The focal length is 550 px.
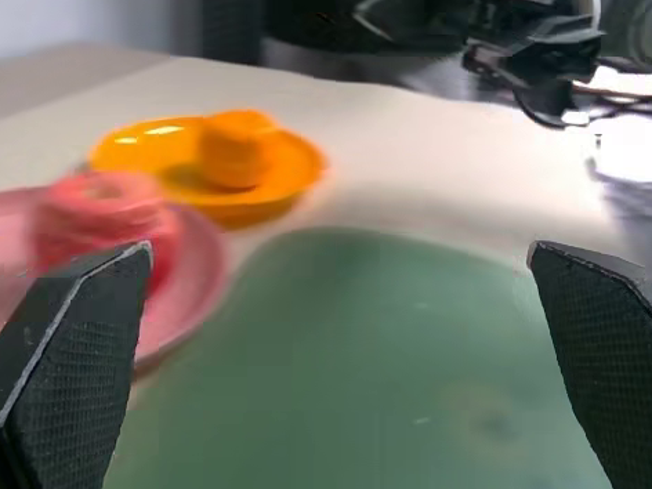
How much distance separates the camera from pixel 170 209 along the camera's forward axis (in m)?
0.36

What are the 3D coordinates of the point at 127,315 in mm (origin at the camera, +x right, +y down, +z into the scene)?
(-32, 12, 88)

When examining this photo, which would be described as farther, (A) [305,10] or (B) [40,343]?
(A) [305,10]

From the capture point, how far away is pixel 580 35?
264 millimetres

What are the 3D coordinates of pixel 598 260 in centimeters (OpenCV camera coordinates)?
(4.1, 0.2, 8.5)

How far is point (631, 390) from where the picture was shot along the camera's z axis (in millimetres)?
77

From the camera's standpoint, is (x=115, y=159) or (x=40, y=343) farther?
(x=115, y=159)

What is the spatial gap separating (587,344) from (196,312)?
0.23m

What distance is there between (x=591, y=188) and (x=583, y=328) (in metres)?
0.50

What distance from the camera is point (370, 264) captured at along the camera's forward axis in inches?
14.26

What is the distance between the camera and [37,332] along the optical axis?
65 mm

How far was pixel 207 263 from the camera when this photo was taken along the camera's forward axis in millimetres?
322

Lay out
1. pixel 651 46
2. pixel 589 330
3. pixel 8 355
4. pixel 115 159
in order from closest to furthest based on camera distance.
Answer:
pixel 8 355, pixel 589 330, pixel 651 46, pixel 115 159

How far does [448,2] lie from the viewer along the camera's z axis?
296 millimetres

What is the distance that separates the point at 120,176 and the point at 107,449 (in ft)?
0.77

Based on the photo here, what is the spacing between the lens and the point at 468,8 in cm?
29.2

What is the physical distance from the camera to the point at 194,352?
0.881ft

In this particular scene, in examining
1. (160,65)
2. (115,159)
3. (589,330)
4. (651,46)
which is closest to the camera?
(589,330)

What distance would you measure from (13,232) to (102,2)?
2.438ft

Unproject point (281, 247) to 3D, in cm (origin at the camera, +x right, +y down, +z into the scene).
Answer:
(-3.1, 0.2, 36.8)

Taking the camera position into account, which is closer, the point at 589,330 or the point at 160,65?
the point at 589,330

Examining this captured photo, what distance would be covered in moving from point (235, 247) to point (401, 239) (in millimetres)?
119
